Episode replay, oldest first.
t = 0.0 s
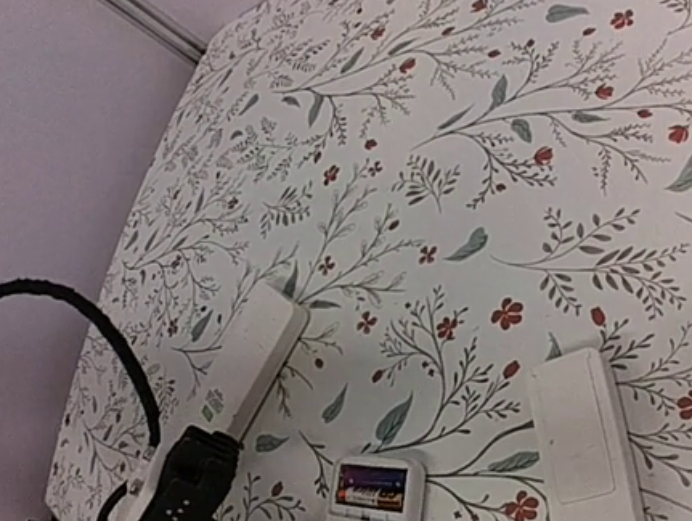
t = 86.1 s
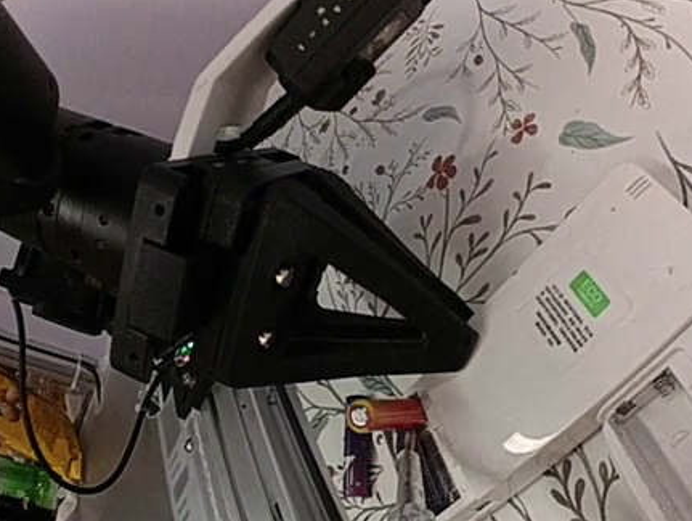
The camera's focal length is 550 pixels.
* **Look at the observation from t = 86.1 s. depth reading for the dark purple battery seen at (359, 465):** 211 mm
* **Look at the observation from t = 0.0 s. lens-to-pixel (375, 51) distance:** 450 mm
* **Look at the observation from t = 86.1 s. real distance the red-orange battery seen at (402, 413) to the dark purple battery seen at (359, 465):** 45 mm
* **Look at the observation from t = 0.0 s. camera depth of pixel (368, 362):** 314 mm
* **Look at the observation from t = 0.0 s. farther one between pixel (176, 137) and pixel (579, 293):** pixel (176, 137)
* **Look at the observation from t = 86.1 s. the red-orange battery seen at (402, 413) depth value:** 181 mm
